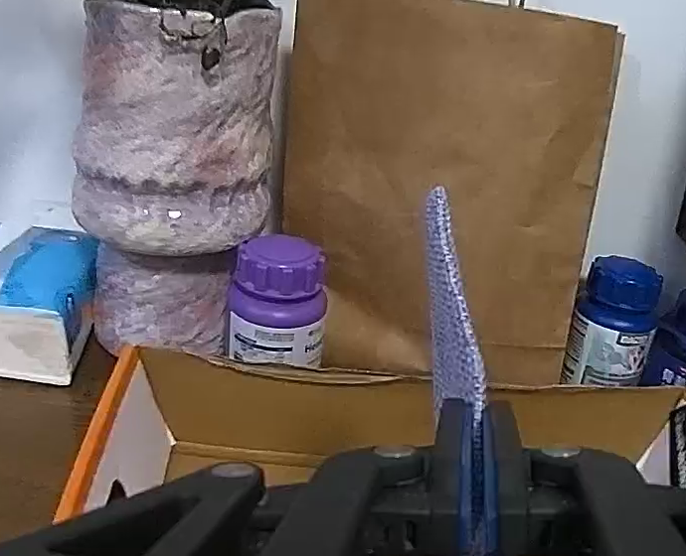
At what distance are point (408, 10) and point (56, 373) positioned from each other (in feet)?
1.034

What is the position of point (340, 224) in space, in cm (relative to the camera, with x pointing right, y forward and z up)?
(-0.2, 47.9, 3.4)

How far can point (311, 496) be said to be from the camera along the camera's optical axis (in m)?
0.091

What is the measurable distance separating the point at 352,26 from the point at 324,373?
207mm

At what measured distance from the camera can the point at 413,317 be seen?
48.1 centimetres

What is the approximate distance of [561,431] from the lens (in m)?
0.415

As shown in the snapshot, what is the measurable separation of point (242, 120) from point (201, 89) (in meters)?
0.036

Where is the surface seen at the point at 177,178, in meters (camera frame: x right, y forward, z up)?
(-0.095, 0.415, 0.055)

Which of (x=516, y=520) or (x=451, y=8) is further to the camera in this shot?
(x=451, y=8)

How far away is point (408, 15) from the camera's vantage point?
41.8 centimetres

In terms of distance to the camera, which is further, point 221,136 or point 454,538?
point 221,136

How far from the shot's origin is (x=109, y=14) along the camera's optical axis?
38.2cm

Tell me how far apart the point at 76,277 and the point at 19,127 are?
0.543ft

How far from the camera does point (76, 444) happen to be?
0.411 meters

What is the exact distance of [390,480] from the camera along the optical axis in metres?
0.103

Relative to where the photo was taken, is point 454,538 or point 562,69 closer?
point 454,538

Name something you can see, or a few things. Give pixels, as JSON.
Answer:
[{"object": "purple woven cloth", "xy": [452, 306]}]

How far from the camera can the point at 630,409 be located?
40.9cm
